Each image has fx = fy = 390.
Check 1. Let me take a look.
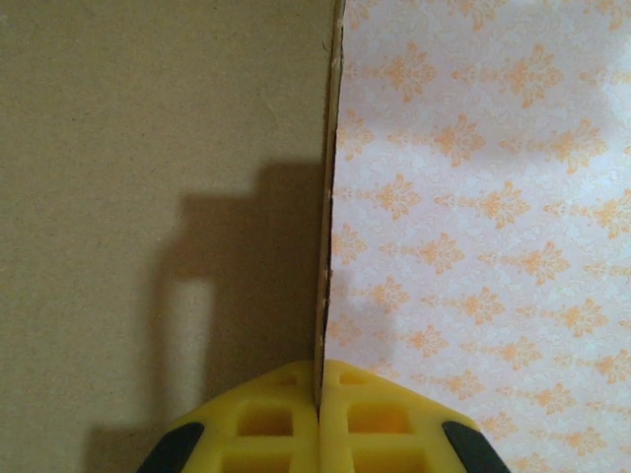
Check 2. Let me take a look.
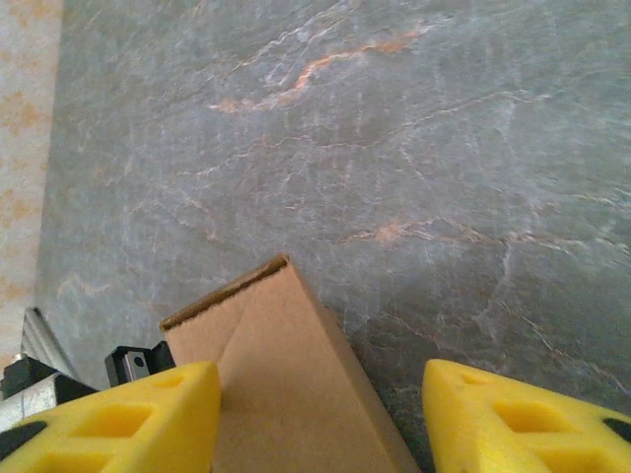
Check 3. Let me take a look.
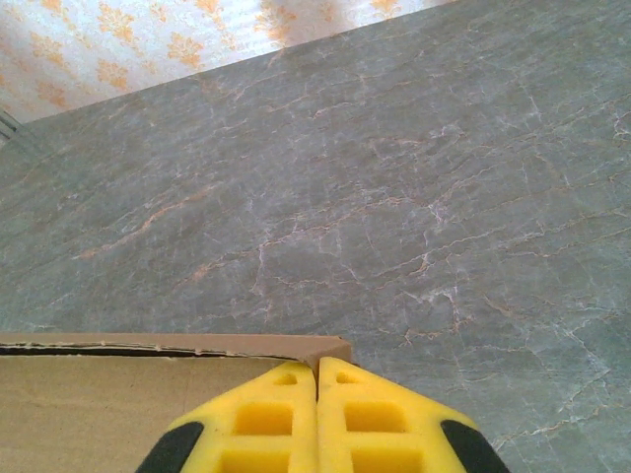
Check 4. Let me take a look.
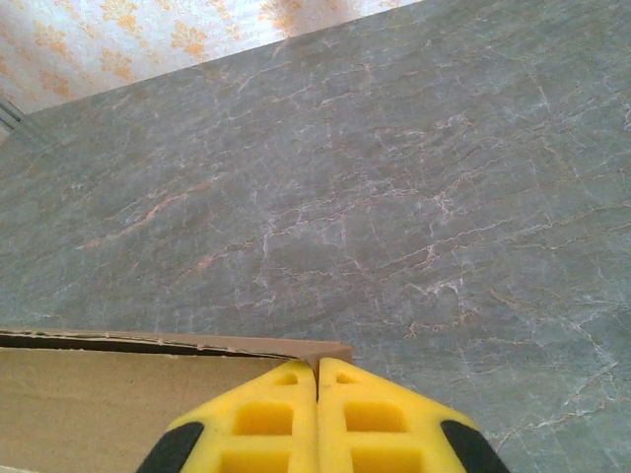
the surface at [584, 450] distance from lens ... 19 cm
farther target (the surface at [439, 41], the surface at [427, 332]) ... The surface at [439, 41]
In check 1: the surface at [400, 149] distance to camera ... 45 cm
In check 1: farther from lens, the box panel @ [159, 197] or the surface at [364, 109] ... The surface at [364, 109]
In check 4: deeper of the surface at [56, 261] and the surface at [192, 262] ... The surface at [56, 261]
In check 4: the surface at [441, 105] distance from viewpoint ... 35 cm
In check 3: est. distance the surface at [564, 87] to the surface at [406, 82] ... 14 cm
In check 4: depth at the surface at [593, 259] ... 23 cm
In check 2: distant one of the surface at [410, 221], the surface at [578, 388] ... The surface at [410, 221]
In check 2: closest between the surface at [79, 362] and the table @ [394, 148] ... The table @ [394, 148]
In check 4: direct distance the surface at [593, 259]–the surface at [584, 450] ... 11 cm
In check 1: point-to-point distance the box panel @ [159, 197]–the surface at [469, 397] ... 60 cm
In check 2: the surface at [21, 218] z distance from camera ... 57 cm
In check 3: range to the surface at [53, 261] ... 44 cm
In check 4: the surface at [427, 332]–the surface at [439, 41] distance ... 31 cm
